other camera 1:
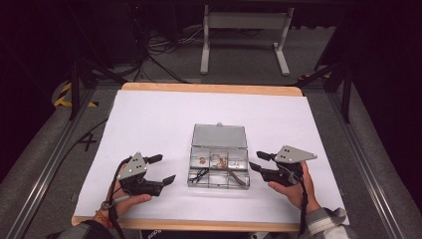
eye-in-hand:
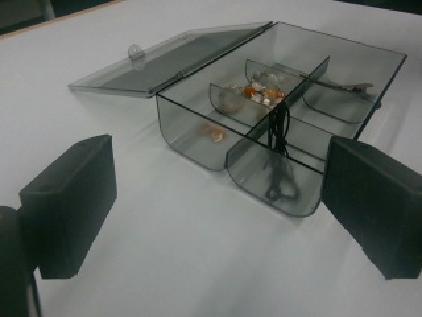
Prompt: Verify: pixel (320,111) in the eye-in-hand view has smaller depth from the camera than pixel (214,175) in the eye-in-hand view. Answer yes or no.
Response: No.

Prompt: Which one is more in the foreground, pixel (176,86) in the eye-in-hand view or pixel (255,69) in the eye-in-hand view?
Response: Should be pixel (176,86) in the eye-in-hand view.

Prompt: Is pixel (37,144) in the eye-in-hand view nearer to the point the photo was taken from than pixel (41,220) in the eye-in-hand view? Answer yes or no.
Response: No.

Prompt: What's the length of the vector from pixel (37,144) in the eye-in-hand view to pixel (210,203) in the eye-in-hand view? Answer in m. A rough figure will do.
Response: 0.14 metres

